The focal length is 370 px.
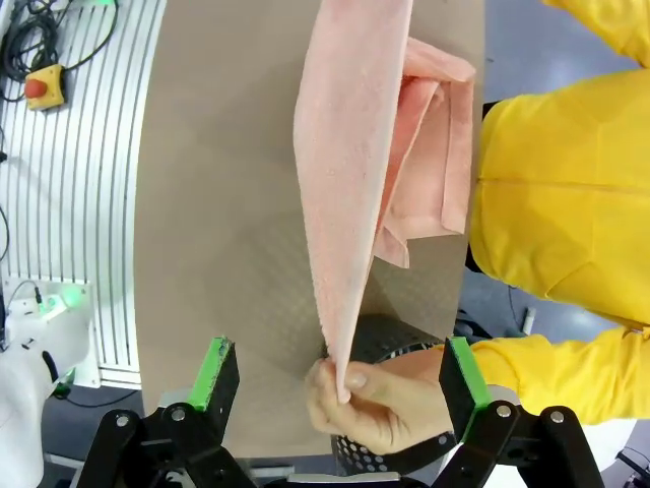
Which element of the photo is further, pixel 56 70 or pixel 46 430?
pixel 46 430

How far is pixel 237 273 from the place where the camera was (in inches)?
22.85

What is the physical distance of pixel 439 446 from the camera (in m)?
0.53

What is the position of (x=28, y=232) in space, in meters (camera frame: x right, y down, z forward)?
(-0.630, -0.039, 0.595)

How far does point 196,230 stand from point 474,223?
1.710ft

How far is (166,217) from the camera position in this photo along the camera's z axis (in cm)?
53.8

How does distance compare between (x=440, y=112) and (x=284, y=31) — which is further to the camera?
(x=440, y=112)

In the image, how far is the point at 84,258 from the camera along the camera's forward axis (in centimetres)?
63.7

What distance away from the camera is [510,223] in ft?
1.92

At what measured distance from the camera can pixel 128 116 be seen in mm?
612

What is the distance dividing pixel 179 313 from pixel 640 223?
0.70m

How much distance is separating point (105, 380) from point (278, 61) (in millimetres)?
747

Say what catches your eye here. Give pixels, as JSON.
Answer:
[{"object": "towel", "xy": [350, 153]}]

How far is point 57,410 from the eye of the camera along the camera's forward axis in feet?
4.68

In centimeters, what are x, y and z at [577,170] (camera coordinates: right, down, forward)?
(36.8, -11.8, 44.2)

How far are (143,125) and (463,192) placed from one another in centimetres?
56.8

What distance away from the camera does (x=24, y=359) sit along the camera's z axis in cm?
43.6
